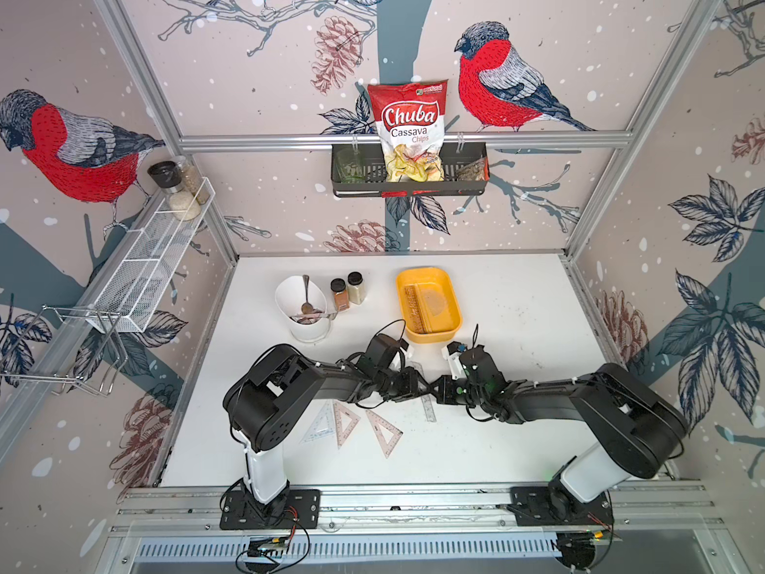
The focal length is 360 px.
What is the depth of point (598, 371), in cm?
53.0
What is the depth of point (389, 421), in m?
0.867
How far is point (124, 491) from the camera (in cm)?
77.0
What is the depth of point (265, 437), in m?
0.469
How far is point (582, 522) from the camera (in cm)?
72.1
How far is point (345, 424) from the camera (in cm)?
86.0
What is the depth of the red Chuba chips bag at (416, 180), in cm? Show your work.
True size: about 14.3 cm
Edges: (388, 183), (444, 178)
Size in pixels = sqrt((444 - 388)^2 + (183 - 178)^2) = 56 px
Distance = focal length * true size / size in pixels = 360 * 14.3 / 56 = 91.9 cm
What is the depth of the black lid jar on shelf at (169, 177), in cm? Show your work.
True size: about 8.4 cm
Edges: (157, 162), (181, 192)
Size in pixels = sqrt((181 - 157)^2 + (192 - 162)^2) = 38 px
Distance = focal length * true size / size in pixels = 360 * 8.4 / 38 = 79.6 cm
